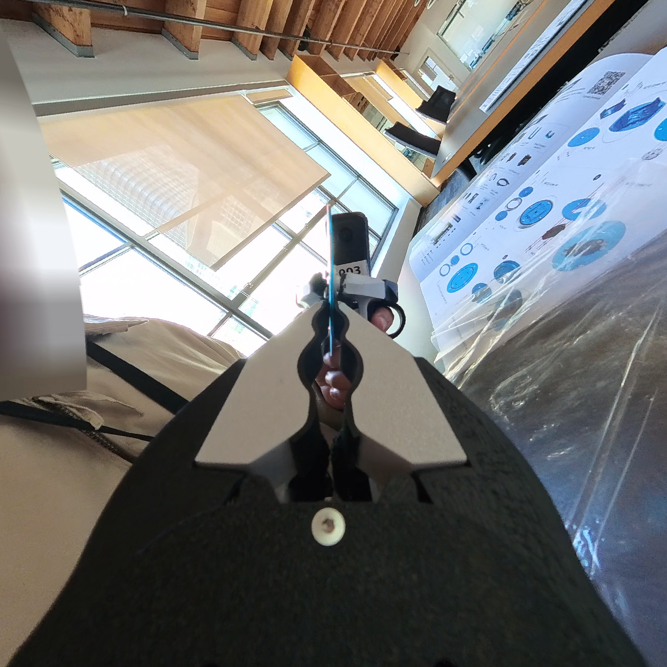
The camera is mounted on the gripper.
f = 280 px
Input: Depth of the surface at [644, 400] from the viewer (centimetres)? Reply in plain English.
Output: The surface at [644, 400] lies at roughly 11.2 centimetres from the camera.
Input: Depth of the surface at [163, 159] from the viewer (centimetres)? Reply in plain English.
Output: The surface at [163, 159] lies at roughly 214.8 centimetres from the camera.
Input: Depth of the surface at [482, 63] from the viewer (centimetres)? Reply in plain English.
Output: The surface at [482, 63] lies at roughly 253.4 centimetres from the camera.
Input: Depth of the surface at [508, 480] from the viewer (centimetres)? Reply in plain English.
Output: The surface at [508, 480] lies at roughly 6.0 centimetres from the camera.
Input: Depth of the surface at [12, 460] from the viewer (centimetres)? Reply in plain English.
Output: The surface at [12, 460] lies at roughly 17.1 centimetres from the camera.
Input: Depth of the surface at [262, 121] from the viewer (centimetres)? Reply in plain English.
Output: The surface at [262, 121] lies at roughly 323.1 centimetres from the camera.
